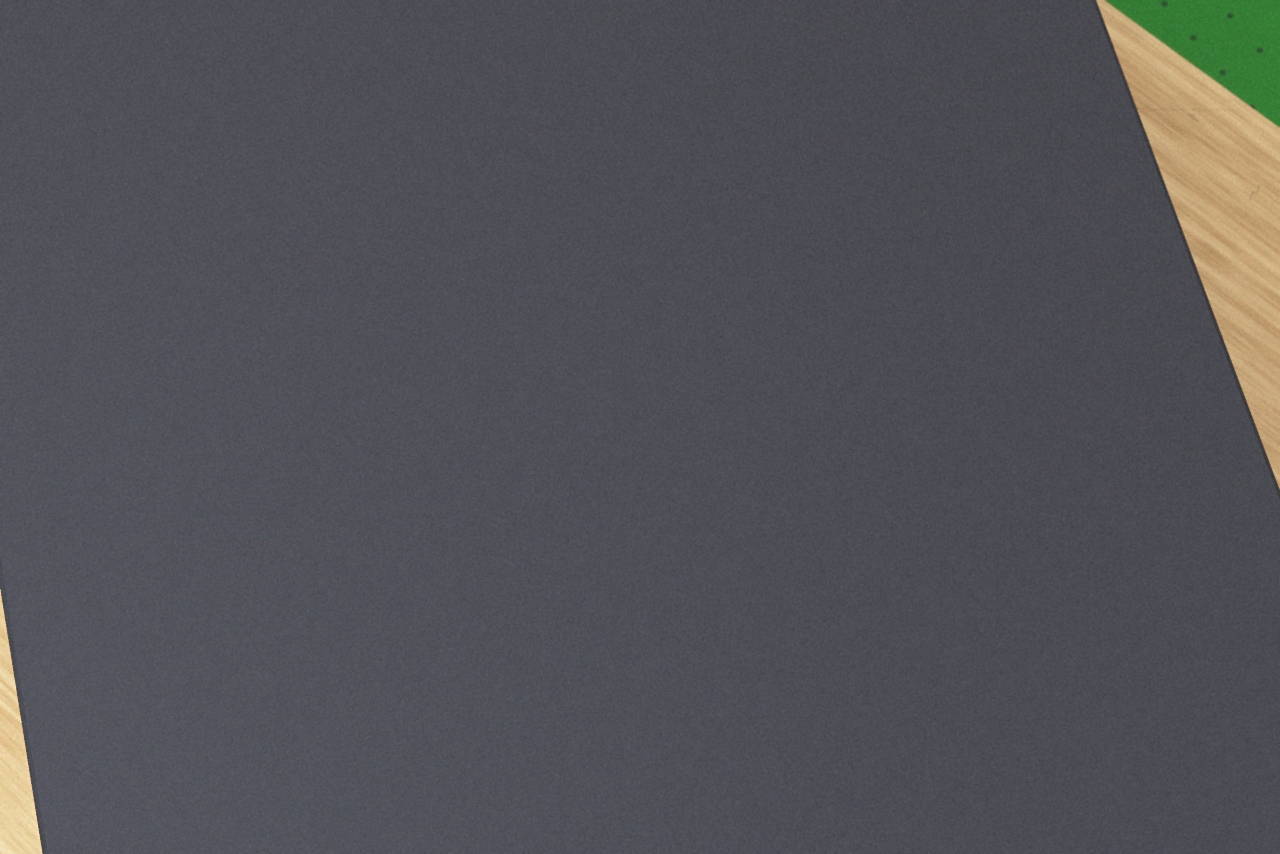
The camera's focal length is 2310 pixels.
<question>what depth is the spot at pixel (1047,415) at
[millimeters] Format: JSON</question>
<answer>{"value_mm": 298}</answer>
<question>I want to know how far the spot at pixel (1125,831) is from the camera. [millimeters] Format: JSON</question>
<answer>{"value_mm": 278}</answer>
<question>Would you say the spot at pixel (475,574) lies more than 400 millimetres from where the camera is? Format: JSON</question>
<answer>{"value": false}</answer>
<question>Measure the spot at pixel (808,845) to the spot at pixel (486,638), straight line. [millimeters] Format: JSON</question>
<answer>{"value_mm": 47}</answer>
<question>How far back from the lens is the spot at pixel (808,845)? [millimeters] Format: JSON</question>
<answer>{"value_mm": 277}</answer>
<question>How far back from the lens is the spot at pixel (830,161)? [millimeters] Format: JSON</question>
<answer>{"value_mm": 311}</answer>
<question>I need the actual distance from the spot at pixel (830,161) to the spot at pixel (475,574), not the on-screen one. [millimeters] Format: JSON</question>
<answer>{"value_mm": 74}</answer>
